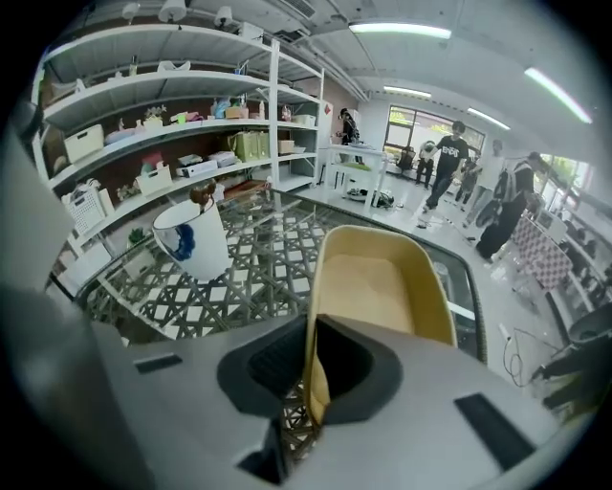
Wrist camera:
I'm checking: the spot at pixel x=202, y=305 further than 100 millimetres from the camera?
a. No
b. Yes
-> b
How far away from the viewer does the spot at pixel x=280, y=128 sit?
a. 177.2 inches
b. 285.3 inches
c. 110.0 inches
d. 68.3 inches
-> d
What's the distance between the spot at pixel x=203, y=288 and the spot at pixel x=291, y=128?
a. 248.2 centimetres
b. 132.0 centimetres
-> a
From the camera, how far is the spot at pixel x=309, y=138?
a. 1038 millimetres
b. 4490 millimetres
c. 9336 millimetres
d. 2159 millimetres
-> d
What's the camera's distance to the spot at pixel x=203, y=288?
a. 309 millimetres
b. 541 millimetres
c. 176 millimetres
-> c
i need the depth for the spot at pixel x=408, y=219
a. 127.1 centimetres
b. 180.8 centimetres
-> b
